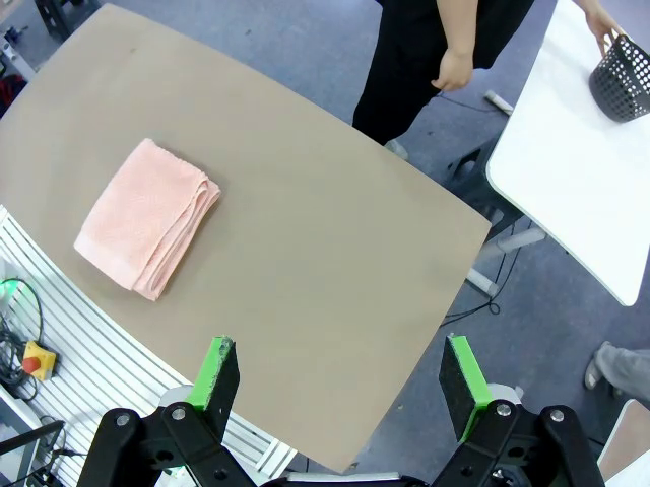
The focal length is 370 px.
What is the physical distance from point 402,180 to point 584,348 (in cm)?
173.5

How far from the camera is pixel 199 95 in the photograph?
2.371 ft

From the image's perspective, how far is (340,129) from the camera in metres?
0.740

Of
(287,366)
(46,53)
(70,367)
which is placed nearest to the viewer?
(287,366)

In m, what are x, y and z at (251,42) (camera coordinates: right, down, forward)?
(-0.409, -1.132, 1.749)

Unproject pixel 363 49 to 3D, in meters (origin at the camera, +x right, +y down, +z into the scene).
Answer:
(0.198, -1.101, 1.799)

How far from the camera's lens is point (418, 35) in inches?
28.13

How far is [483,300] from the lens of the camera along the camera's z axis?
5.412ft

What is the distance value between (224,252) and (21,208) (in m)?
0.525

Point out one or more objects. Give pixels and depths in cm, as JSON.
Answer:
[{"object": "towel", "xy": [143, 218], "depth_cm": 61.1}]

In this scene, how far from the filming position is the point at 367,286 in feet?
2.257

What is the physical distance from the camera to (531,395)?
1.588 m

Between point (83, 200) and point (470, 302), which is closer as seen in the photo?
point (83, 200)

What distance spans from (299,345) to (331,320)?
0.250 feet

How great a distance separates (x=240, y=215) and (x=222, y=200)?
47 millimetres

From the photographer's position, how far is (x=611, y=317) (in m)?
1.708

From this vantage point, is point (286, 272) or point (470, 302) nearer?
point (286, 272)

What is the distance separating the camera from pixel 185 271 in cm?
65.7
